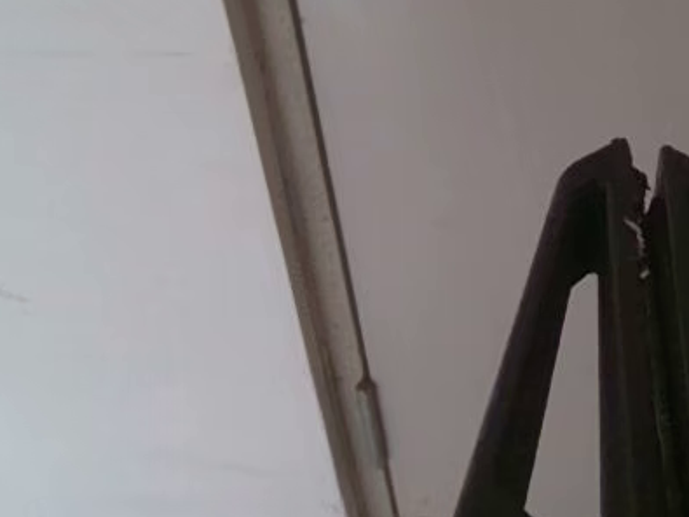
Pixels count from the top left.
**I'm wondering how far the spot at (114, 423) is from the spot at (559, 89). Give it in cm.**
46.5 cm

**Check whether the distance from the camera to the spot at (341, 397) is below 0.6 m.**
no

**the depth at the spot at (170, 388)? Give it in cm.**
91.4 cm

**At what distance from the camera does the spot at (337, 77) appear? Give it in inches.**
28.9 in

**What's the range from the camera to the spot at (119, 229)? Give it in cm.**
80.9 cm

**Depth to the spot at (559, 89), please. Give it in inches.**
27.8 in

